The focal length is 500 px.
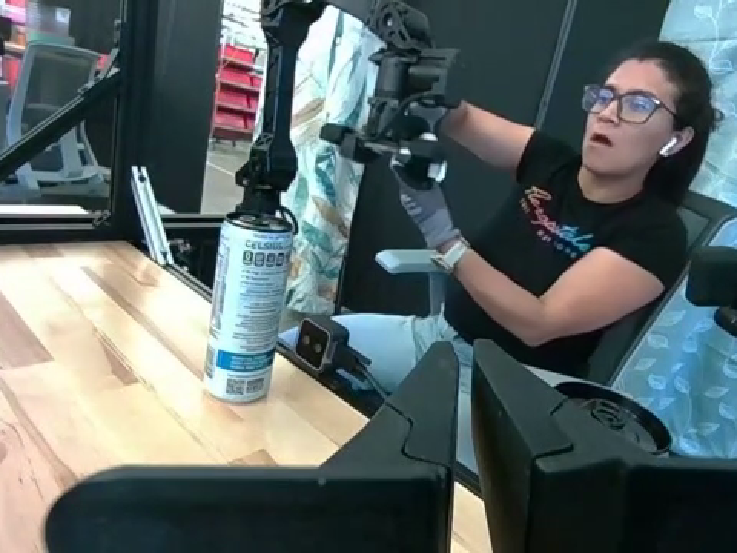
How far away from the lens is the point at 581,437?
62 millimetres

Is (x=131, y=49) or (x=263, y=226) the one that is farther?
(x=131, y=49)

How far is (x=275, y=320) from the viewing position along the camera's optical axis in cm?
43.6

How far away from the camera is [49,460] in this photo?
13.63 inches

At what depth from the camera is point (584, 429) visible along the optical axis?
6.4cm

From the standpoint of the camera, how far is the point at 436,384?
0.266 ft

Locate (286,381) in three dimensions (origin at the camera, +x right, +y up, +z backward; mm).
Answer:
(-78, -102, -489)

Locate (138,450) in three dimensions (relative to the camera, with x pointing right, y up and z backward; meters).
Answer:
(-0.163, -0.125, -0.370)

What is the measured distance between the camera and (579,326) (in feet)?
2.269

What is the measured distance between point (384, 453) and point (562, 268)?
737 mm

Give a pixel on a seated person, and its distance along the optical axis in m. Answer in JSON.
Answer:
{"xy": [565, 245], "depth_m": 0.733}

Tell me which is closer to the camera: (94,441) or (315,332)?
(94,441)

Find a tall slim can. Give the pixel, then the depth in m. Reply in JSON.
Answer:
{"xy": [249, 307], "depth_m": 0.416}

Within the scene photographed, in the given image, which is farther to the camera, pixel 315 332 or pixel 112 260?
pixel 112 260

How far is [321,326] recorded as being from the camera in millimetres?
503

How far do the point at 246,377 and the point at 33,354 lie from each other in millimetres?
189

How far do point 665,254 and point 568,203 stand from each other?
6.22 inches

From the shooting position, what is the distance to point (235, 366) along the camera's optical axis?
428 millimetres

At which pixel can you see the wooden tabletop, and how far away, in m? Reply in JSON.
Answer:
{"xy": [26, 383], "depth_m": 0.418}

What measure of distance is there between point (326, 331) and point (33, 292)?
0.325 metres
